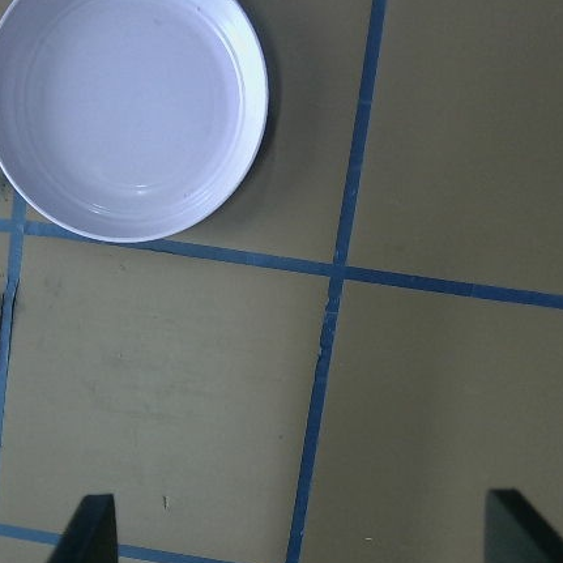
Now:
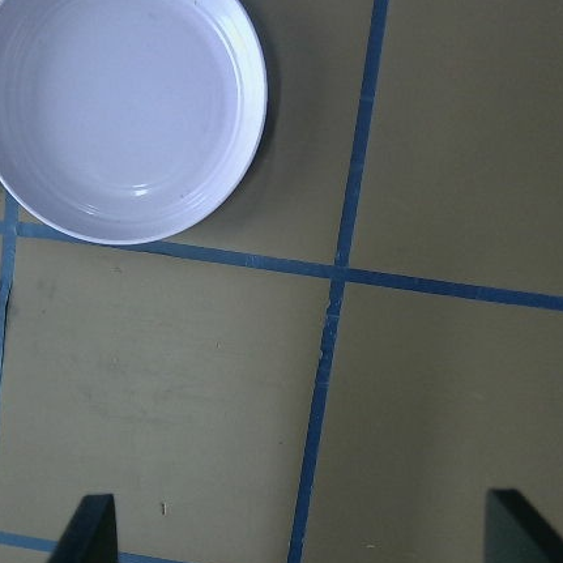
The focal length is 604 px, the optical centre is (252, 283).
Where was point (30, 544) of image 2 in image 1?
[34, 536]
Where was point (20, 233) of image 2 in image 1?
[27, 231]
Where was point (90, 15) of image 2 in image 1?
[97, 20]
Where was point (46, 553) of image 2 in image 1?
[49, 547]
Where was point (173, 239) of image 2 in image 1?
[176, 238]
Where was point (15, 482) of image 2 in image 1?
[20, 476]
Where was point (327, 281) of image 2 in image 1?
[326, 279]
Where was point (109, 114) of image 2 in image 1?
[114, 116]
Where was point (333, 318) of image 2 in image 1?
[332, 314]
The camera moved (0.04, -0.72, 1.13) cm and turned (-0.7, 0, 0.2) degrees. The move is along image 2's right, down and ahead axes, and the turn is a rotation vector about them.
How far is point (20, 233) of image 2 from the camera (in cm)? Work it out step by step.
Same point in image 1: (27, 231)
Lens distortion: small
Without the rotation = (27, 231) rotated by (0.7, 0, -0.2) degrees = (27, 224)
Disparity in y = 224 − 233 = -9 px, too small to triangulate
Depth ≈ 44.3 cm
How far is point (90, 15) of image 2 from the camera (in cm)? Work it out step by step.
Same point in image 1: (97, 20)
Lens distortion: small
Without the rotation = (97, 20) rotated by (0.7, 0, -0.2) degrees = (95, 12)
Disparity in x = 95 − 90 = 5 px, too small to triangulate
Depth ≈ 41.9 cm
